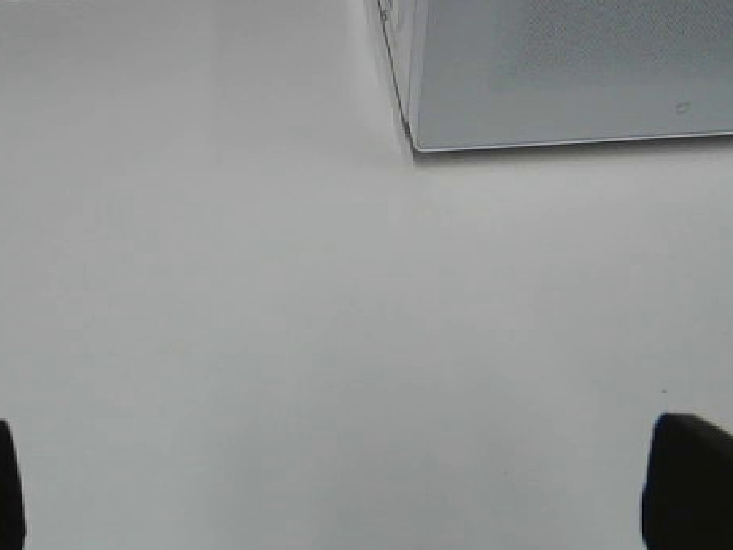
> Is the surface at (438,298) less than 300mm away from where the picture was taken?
No.
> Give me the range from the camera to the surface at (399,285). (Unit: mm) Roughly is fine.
About 466mm.
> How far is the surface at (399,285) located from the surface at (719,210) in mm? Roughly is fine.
About 210mm apart.
